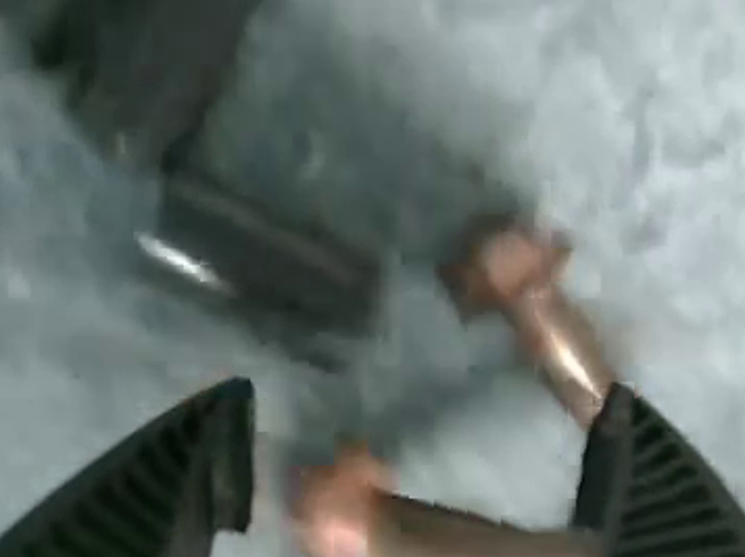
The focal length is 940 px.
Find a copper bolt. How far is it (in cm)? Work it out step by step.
Pixel: (512, 268)
Opposite edges: (471, 237), (612, 371)
Span in the image = √((612 - 471)² + (371 - 237)²) = 195 px
True span ≈ 3.2 cm
Distance from the camera = focal length · true span / span in the image = 940 · 3.2 / 195 = 15.4 cm
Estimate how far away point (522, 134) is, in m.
0.157
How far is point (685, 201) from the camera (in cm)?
16.1
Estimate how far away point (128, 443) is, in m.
0.108
